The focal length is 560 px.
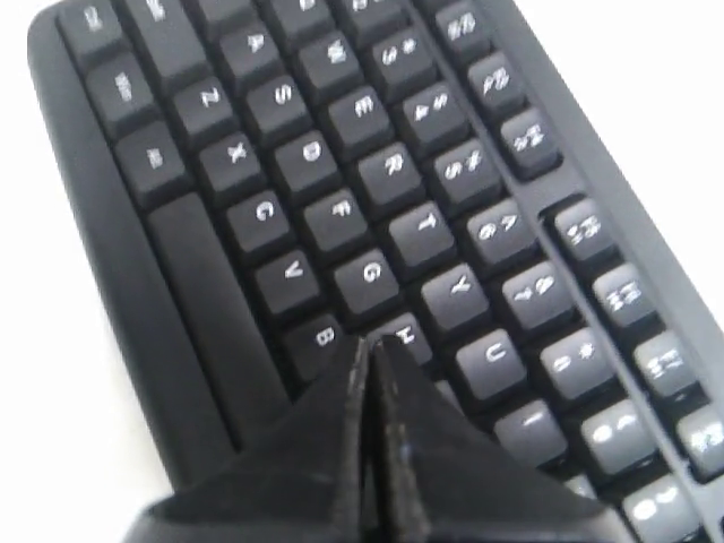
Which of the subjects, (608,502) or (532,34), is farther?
(532,34)

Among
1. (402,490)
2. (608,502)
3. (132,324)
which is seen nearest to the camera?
(402,490)

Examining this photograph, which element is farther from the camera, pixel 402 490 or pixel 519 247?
pixel 519 247

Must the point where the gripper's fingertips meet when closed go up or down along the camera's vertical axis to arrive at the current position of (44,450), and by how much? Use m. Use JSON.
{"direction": "down", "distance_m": 0.024}

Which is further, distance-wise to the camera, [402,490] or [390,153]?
[390,153]

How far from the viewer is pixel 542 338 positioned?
5.64 inches

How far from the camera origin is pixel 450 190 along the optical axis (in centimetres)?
15.1

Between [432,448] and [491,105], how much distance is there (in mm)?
108

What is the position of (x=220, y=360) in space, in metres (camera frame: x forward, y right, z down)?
(0.148, -0.037, 0.029)

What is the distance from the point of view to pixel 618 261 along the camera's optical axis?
0.146 m

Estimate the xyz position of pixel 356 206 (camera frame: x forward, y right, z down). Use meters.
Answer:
(0.152, -0.001, -0.012)

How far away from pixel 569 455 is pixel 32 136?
185mm

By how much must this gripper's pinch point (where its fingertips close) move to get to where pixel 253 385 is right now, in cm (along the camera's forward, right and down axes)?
(2.5, -2.9, 0.2)

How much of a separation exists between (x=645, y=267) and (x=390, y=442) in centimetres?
10.1

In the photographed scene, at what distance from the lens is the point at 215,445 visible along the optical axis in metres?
0.146

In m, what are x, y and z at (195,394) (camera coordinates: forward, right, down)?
(0.149, -0.044, 0.039)

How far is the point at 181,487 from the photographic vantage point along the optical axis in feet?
0.482

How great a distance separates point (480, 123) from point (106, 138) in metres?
0.109

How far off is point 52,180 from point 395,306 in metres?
0.117

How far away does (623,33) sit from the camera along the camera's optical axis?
0.596 ft

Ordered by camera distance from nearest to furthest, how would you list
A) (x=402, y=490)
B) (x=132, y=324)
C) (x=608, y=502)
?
1. (x=402, y=490)
2. (x=608, y=502)
3. (x=132, y=324)

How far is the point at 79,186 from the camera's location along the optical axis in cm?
16.4

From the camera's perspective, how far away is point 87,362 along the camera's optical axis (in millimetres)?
166

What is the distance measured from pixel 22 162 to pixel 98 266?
0.051 m

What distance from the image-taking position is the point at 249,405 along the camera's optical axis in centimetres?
14.5

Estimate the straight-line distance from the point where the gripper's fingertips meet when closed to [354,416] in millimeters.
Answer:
39

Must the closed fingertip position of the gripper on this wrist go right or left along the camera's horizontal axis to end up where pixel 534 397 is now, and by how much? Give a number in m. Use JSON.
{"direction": "right", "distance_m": 0.042}
